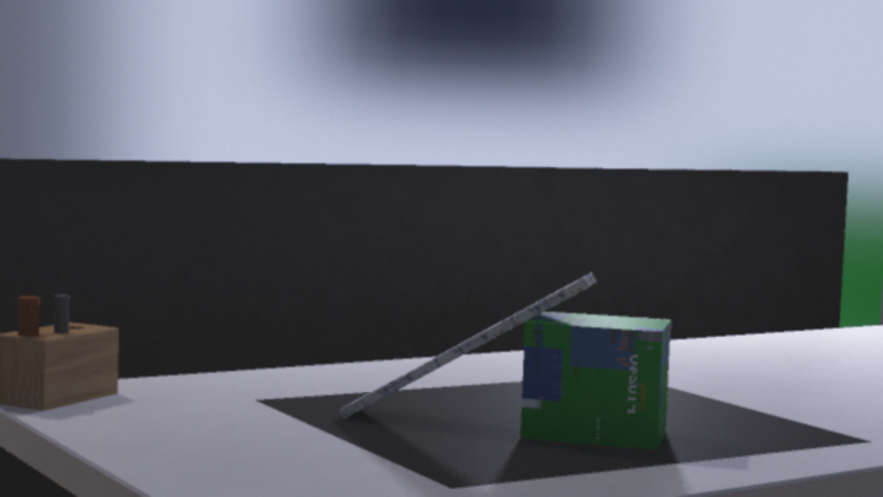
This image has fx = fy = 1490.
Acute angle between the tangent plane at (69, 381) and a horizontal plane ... 90°
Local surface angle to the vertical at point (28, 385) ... 0°
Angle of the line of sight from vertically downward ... 85°
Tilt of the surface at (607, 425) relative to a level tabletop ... 90°
